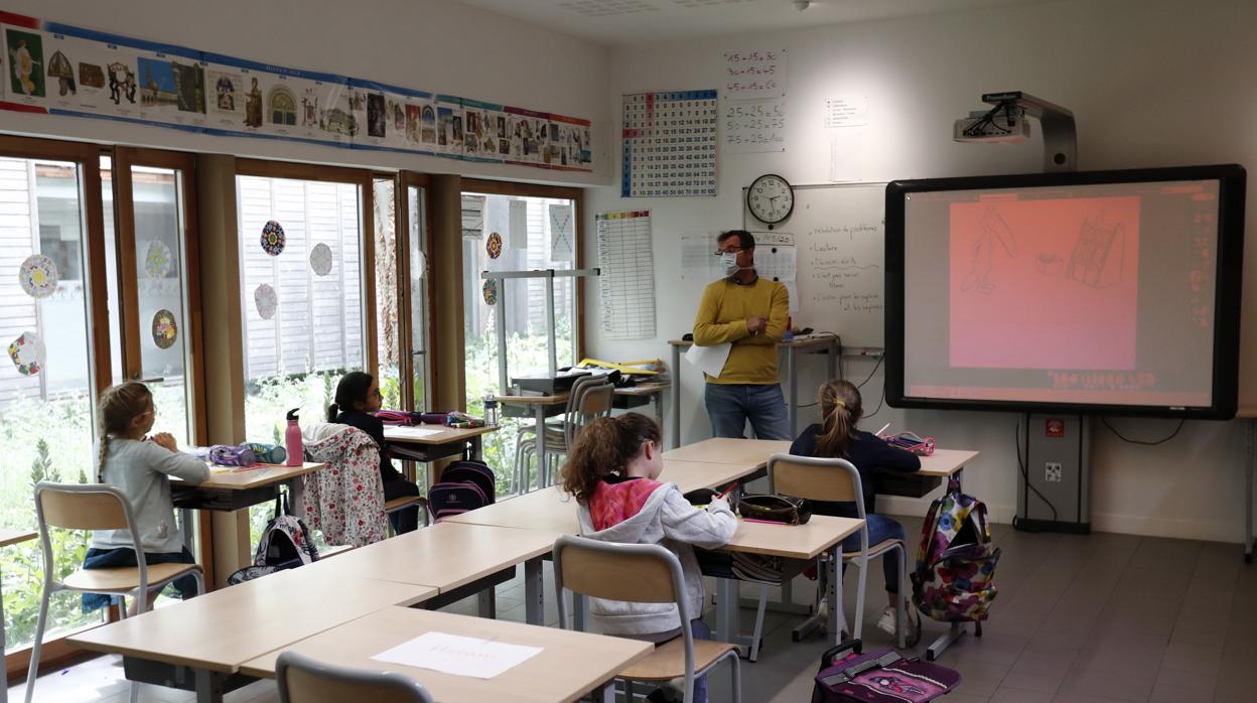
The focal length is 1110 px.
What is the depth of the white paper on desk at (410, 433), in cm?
513.7
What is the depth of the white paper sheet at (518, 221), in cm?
685.5
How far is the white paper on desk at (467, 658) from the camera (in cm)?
226.6
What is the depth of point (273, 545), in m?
3.471
